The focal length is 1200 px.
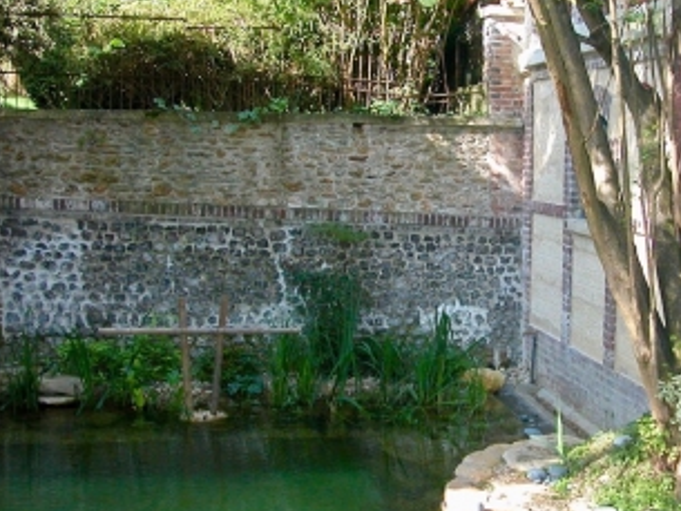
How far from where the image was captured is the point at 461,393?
12.7 metres

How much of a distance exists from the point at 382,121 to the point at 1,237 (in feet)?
15.1

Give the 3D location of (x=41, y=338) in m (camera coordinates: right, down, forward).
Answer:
(-3.43, 0.95, 14.10)

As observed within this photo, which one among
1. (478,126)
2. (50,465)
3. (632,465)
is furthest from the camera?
(478,126)

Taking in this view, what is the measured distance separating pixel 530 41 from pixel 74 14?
561cm

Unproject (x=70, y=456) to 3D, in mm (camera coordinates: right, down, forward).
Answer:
(-2434, 1816, 11090)

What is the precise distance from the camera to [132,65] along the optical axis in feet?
48.0

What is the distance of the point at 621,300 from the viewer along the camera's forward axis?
776 centimetres

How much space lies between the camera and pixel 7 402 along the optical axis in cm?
1277

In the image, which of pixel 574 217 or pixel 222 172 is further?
pixel 222 172

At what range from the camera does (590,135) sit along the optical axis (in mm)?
7640

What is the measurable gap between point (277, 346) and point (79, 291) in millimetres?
2737

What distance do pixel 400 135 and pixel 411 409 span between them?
3.44 metres

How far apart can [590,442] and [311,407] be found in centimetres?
429

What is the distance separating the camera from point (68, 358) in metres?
13.3

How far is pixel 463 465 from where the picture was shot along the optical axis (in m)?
9.27

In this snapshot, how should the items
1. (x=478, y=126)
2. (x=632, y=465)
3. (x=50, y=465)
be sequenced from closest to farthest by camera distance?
1. (x=632, y=465)
2. (x=50, y=465)
3. (x=478, y=126)

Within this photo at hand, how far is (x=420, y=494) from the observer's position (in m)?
9.69

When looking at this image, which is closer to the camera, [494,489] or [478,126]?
[494,489]

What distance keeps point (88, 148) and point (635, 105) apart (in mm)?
8032

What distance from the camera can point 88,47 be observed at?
48.4 ft

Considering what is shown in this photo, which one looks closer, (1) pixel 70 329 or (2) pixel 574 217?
(2) pixel 574 217

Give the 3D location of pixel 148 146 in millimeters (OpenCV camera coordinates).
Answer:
(-2223, -1273, 14148)
